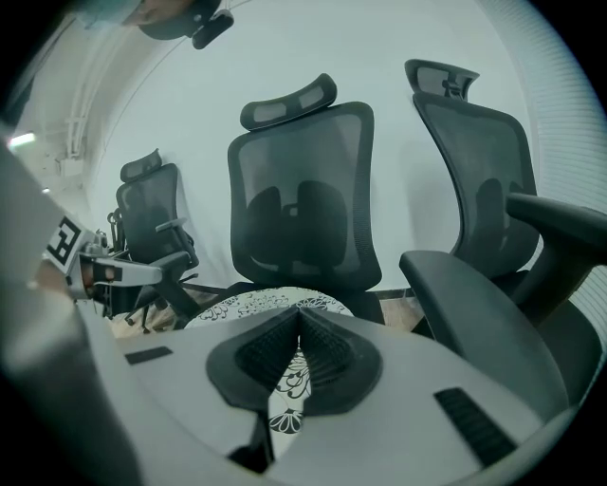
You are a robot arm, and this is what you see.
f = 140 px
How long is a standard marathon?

About 42.2 kilometres.

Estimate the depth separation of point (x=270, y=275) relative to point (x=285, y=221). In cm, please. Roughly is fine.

6 centimetres

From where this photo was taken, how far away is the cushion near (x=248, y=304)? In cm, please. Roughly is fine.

34 centimetres

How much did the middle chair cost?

I can't tell the chair's price from a photo.

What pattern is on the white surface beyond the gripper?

It has a black floral pattern on a white background.

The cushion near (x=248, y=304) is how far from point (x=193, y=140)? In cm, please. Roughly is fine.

91 centimetres

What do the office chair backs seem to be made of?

They seem to be made of dark mesh stretched over plastic frames.

